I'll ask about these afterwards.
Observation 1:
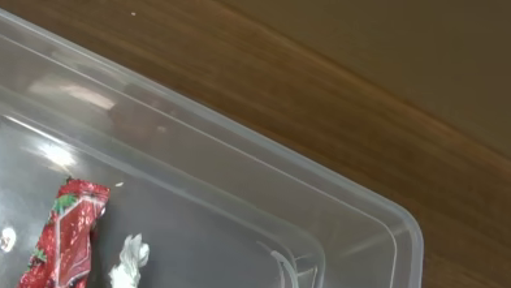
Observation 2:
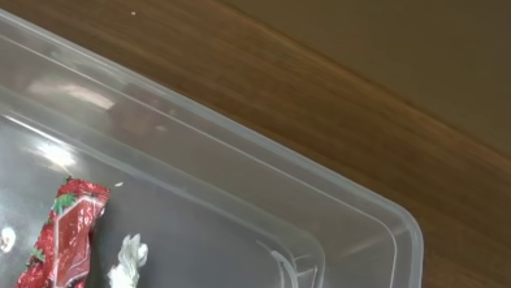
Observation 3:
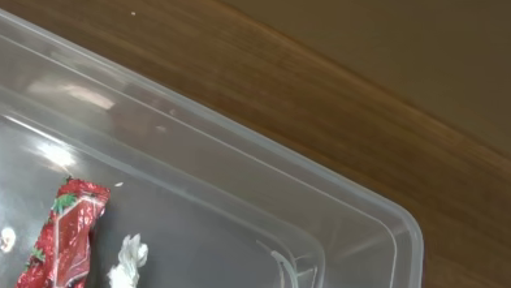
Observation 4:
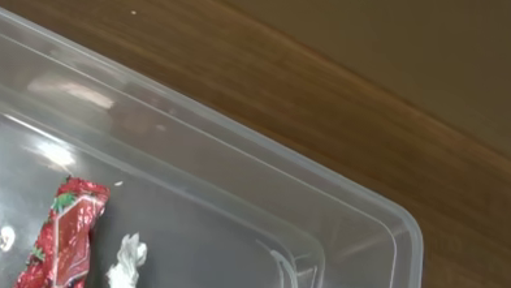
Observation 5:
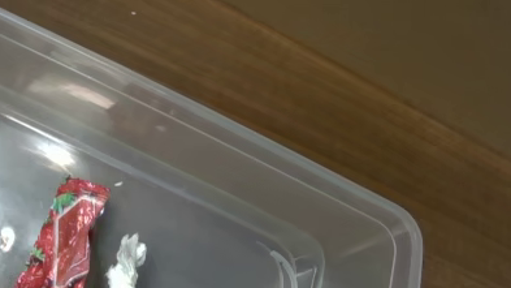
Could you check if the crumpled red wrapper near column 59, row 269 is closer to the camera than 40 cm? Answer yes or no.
yes

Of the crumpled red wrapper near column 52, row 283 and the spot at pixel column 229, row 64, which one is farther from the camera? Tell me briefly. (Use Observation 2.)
That would be the spot at pixel column 229, row 64.

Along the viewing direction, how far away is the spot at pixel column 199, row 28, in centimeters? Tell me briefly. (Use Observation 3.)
The depth is 38.7 cm.

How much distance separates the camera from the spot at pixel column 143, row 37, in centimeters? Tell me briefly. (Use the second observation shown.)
I'd say 36.3 cm.

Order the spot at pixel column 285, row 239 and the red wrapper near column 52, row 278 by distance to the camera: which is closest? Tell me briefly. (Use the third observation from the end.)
It's the red wrapper near column 52, row 278.

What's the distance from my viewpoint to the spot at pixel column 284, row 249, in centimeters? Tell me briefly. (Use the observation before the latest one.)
About 31.1 cm.

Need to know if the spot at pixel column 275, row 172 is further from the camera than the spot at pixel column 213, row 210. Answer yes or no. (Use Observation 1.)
no

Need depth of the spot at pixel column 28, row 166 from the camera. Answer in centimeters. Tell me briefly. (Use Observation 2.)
The camera is 27.6 cm from the spot at pixel column 28, row 166.

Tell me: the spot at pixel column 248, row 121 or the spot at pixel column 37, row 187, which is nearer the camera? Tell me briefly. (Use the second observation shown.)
The spot at pixel column 37, row 187 sits closer.

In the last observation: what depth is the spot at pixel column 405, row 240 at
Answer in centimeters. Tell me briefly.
Roughly 23.0 cm.

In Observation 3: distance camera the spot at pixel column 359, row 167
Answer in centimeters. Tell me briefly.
37.4 cm, roughly.

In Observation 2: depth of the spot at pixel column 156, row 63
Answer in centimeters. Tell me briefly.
Estimated at 35.5 cm.

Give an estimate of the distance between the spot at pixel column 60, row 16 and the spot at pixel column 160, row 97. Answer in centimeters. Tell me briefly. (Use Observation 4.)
Approximately 18.0 cm.

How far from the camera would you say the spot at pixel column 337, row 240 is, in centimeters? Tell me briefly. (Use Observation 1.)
Somewhere near 27.7 cm.

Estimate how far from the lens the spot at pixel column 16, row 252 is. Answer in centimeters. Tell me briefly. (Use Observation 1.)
It's 25.0 cm away.

